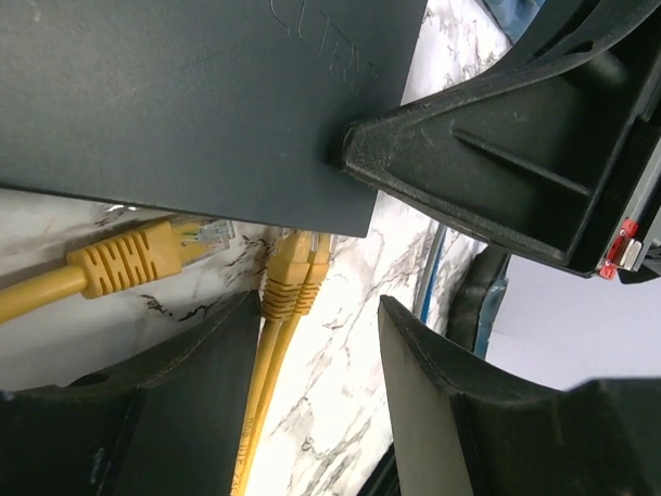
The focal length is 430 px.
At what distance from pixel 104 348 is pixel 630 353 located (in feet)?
2.340

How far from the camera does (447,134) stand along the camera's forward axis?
12.8 centimetres

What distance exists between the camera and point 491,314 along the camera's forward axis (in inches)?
22.63

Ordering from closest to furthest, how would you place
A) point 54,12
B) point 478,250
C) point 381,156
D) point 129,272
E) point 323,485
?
point 54,12
point 129,272
point 381,156
point 323,485
point 478,250

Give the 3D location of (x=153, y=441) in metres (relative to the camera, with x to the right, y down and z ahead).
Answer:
(-0.027, 0.030, 0.064)

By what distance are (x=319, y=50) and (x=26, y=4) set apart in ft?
0.224

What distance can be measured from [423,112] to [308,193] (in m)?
0.041

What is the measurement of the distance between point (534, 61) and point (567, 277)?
1.873 ft

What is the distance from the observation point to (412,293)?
33.7cm

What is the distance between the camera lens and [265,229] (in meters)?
0.150

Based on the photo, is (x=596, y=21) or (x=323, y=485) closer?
(x=596, y=21)

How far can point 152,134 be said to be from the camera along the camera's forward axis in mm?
73

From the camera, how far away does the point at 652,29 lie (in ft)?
0.436

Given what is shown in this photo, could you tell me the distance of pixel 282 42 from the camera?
95 millimetres

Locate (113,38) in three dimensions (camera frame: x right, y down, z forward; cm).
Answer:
(-3.2, -3.1, 6.3)

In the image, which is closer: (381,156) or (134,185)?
(134,185)

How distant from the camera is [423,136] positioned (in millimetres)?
125

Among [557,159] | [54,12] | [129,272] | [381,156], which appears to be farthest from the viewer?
[557,159]

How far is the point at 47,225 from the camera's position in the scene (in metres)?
0.086

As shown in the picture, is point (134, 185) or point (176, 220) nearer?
point (134, 185)

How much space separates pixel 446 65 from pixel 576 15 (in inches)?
5.10

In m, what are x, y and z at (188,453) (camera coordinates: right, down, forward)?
(-0.027, 0.039, 0.080)

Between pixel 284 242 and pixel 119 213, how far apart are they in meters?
0.056
